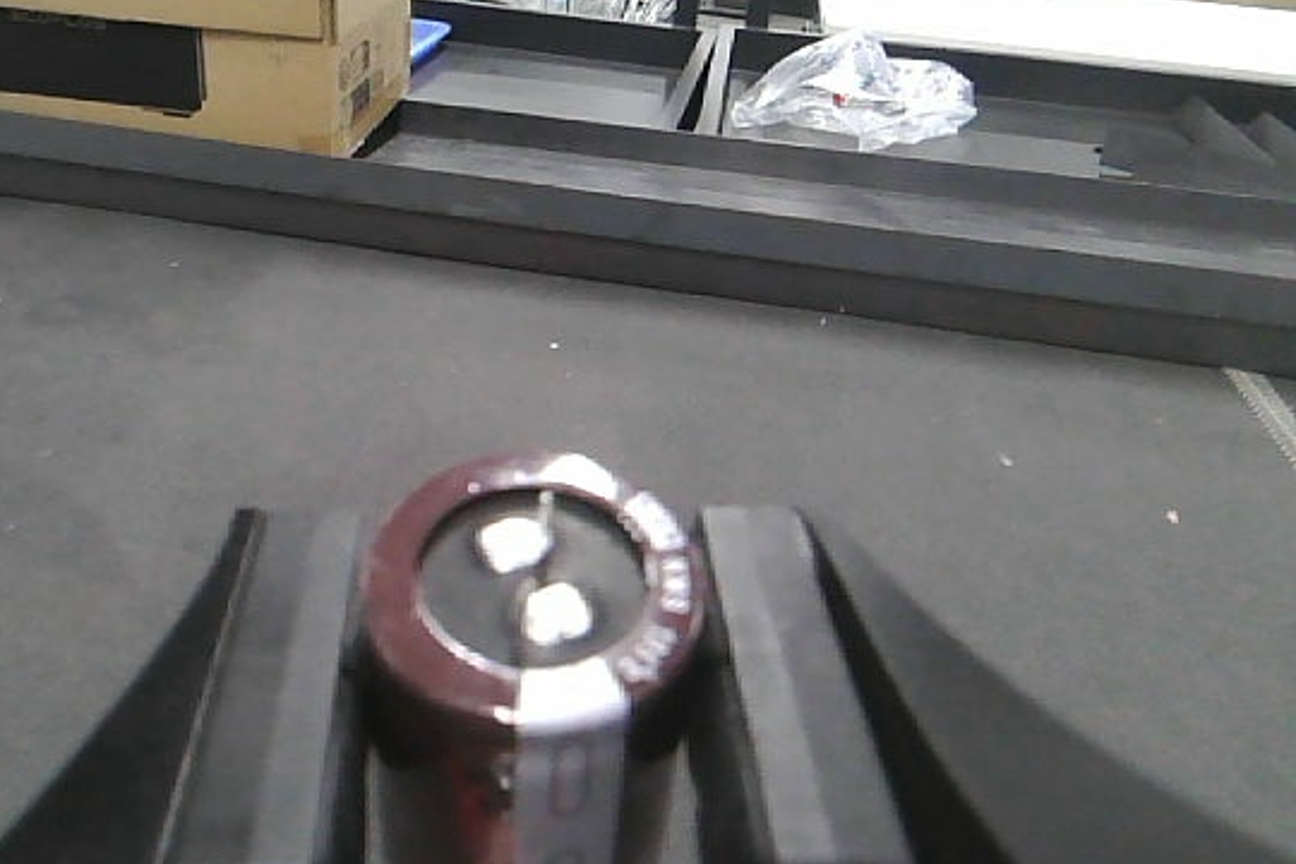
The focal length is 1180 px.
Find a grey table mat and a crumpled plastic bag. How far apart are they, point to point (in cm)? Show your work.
Grey table mat: pixel (49, 363), depth ≈ 78.0 cm
Crumpled plastic bag: pixel (853, 92), depth ≈ 157.4 cm
Difference across the image ≈ 80.9 cm
Depth difference = 157.4 - 78.0 = 79.4 cm
Straight-line distance = √(difference across the image² + depth difference²) = √(80.9² + 79.4²) = 113.4 cm
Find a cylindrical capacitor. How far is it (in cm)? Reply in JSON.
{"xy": [531, 630], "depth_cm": 9.5}
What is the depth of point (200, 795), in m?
0.077
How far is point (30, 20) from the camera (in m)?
0.973
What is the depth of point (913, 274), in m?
0.874
